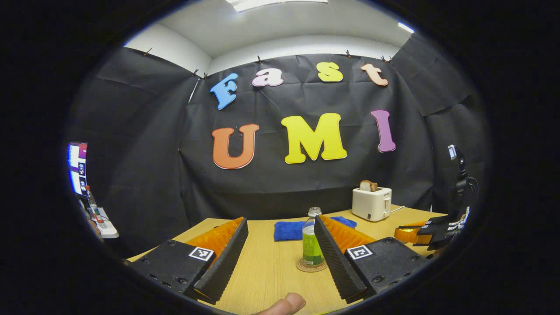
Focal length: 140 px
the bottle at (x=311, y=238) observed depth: 0.25 m
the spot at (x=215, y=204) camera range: 0.68 m
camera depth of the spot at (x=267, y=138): 0.70 m
